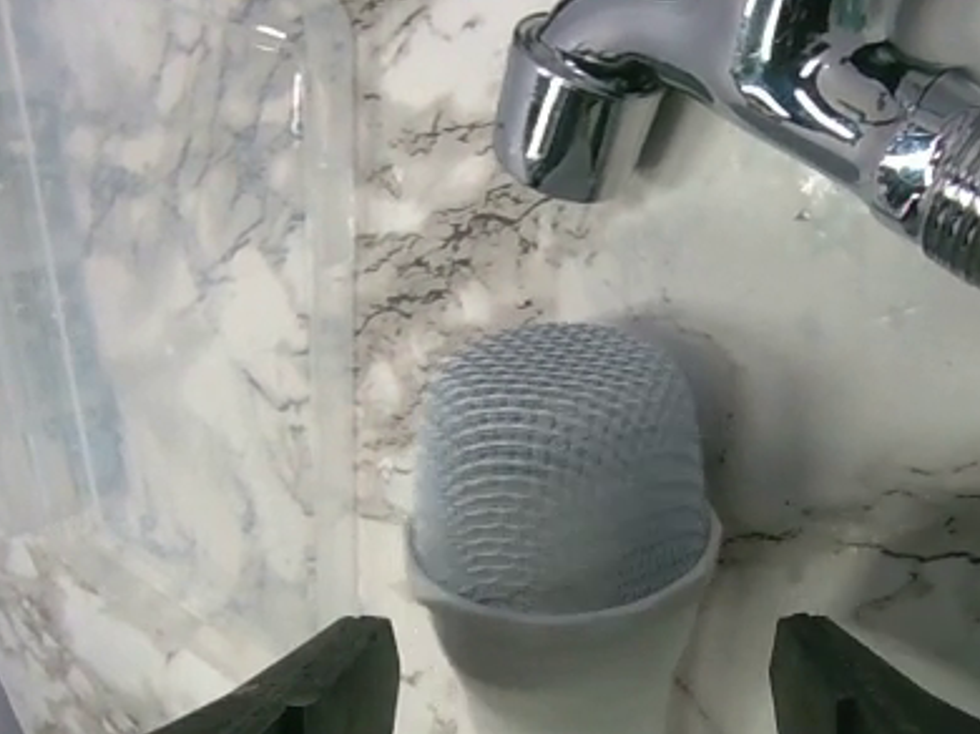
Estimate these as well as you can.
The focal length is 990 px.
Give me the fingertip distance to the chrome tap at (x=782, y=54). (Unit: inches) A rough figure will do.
3in.
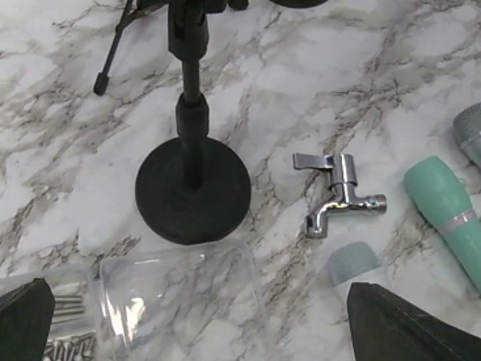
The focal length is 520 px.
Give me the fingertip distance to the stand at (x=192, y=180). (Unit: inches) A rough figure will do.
13in.
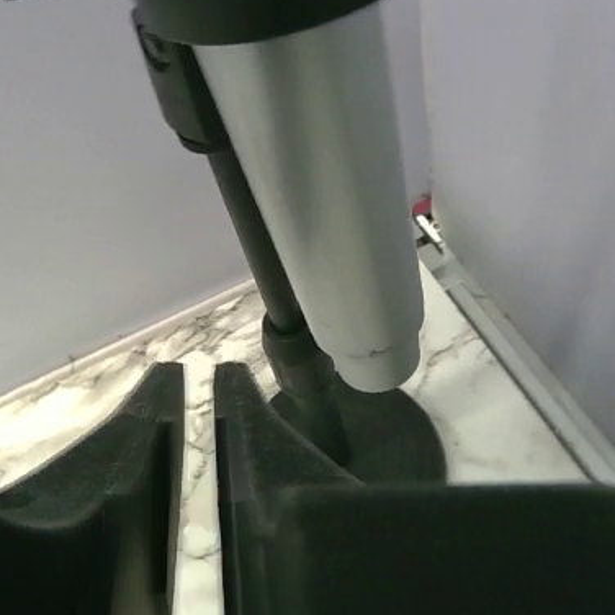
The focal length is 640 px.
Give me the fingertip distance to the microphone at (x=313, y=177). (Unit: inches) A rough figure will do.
2in.
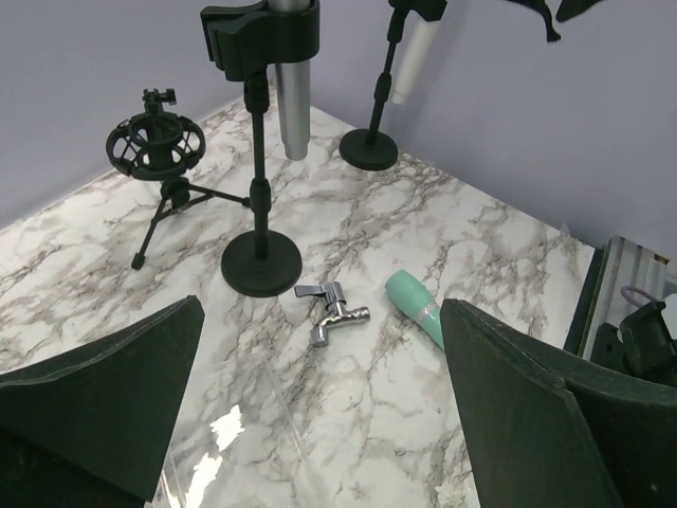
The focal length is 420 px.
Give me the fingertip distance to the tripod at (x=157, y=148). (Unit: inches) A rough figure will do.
13in.
